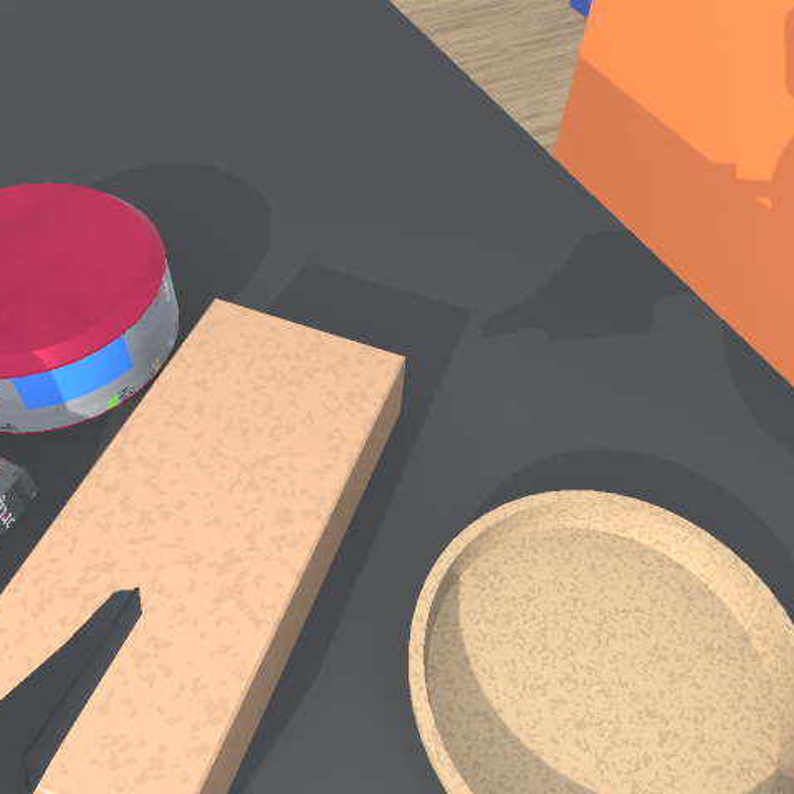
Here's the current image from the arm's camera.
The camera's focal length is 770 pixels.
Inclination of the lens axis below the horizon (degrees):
52
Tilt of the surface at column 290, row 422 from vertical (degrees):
90
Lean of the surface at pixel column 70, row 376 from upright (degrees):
0
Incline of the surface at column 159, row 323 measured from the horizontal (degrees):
90
